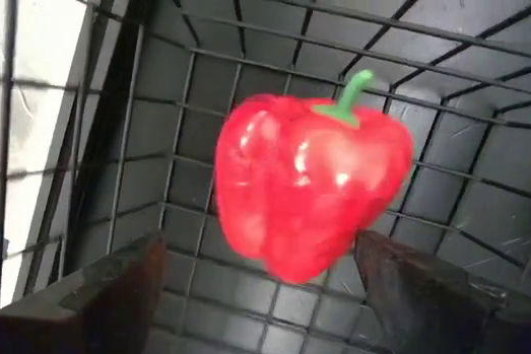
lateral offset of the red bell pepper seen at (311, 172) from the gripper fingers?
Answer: Probably 0.014m right.
